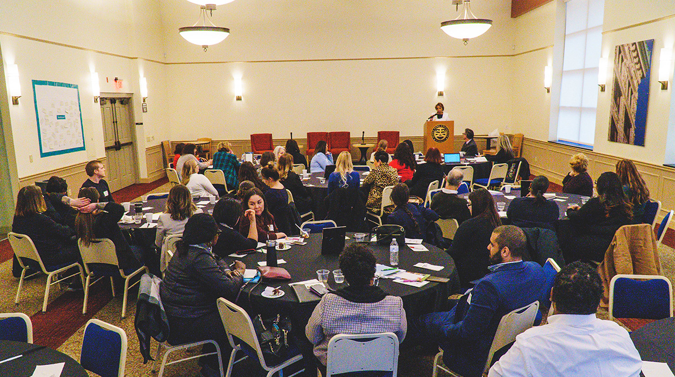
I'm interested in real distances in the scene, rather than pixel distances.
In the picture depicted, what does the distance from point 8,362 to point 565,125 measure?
12.1 m

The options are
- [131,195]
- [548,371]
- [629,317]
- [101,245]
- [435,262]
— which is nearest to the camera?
[548,371]

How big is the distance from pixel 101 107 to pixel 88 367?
946cm

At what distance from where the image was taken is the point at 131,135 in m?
12.1

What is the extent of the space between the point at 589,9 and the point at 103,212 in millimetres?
10553

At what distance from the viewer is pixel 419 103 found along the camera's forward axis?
14.4m

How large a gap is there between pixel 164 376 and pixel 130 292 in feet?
6.20

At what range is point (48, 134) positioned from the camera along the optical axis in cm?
851

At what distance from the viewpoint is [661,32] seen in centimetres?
761

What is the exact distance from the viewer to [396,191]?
15.4 ft

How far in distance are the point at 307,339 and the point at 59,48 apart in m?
8.51

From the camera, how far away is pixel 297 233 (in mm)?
5613

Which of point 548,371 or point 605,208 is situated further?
point 605,208

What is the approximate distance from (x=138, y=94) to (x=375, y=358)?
11423 millimetres

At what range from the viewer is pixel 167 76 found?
14.1 m

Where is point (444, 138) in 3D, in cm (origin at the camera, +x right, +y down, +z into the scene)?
(292, -137, 1281)

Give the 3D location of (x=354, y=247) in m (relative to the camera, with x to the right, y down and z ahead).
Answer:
(0.10, 0.35, 2.77)

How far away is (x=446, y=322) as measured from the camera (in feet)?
10.2

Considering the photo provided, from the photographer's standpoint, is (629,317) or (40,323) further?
(40,323)

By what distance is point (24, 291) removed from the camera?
212 inches

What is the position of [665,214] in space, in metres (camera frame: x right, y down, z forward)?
(5.38, 0.43, 7.72)

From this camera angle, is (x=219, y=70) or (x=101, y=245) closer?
(x=101, y=245)

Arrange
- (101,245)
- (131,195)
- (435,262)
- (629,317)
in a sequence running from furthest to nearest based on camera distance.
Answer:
(131,195)
(101,245)
(435,262)
(629,317)
